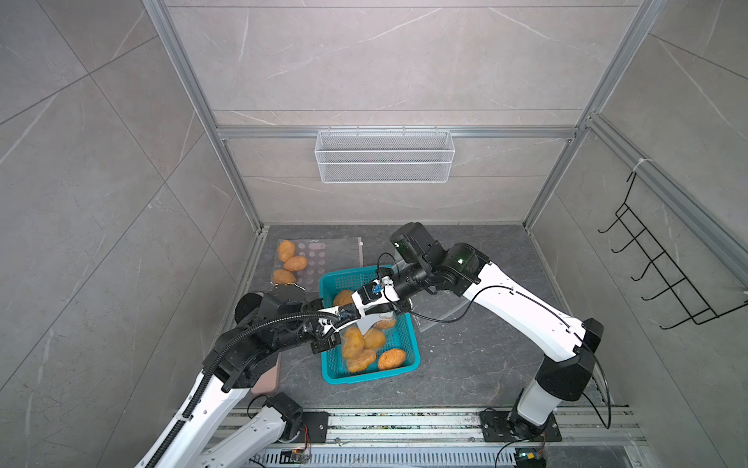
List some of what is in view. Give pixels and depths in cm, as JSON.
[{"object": "wrinkled brown potato", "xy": [286, 248], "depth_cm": 108.5}, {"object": "clear pink-print zipper bag", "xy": [300, 263], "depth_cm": 104.5}, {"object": "wrinkled orange potato bottom", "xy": [392, 358], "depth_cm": 80.9}]
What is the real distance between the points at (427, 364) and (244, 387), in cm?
57.6
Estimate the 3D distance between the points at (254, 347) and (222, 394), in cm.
7.2
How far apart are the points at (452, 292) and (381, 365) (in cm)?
41.4
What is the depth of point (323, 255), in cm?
113.3
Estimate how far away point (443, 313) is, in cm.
97.0
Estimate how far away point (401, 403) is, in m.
0.794
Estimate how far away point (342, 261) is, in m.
1.110
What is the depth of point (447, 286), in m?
0.478
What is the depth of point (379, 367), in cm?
81.1
